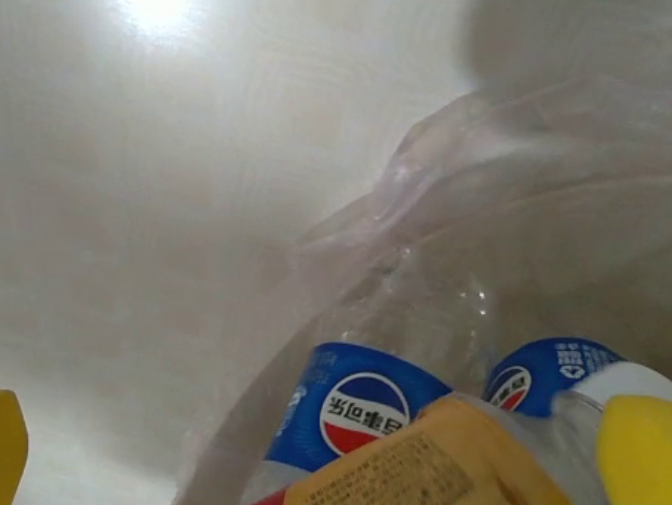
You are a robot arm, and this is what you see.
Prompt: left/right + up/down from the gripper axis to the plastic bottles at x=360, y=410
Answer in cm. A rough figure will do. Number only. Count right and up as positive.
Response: (1, -5)

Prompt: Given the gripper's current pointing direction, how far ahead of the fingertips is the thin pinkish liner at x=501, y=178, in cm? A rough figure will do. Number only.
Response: 13

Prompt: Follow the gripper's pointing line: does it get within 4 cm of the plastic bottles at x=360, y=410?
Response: no

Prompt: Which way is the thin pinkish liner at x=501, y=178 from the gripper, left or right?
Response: right

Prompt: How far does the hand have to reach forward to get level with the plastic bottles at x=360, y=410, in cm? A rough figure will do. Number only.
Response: 6

